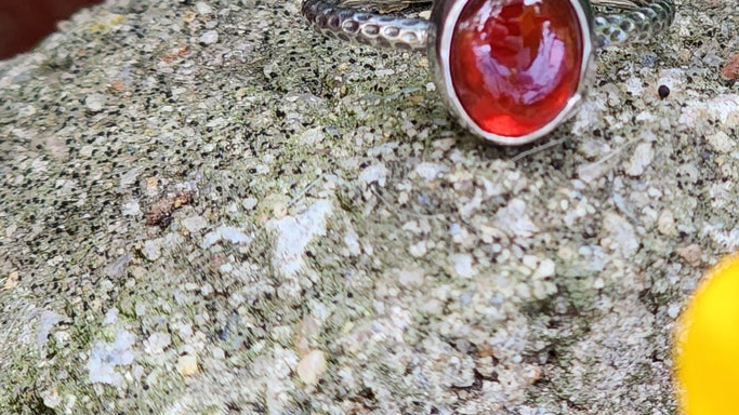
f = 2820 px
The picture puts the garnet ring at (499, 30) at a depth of 150 millimeters.
